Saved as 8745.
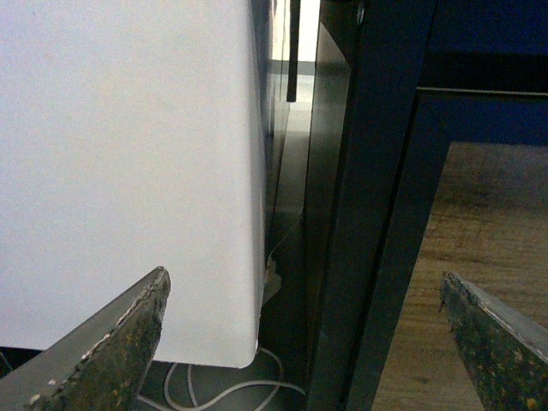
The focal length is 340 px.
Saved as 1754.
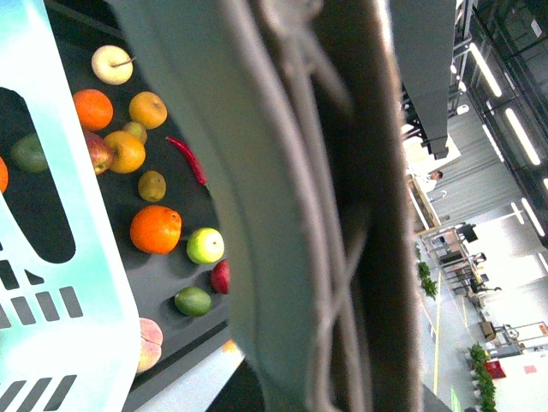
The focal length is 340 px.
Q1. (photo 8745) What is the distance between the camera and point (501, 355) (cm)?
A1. 8 cm

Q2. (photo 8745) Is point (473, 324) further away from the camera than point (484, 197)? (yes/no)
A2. No

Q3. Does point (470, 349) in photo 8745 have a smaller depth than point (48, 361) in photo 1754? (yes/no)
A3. Yes

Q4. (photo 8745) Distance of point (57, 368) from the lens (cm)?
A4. 6 cm

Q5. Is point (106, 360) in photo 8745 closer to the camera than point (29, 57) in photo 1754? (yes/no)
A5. Yes

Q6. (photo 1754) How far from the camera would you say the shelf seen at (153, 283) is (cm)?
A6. 62 cm

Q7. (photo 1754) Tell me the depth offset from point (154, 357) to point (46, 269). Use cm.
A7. -29 cm

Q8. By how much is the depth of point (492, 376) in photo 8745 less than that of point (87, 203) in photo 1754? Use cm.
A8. 12 cm

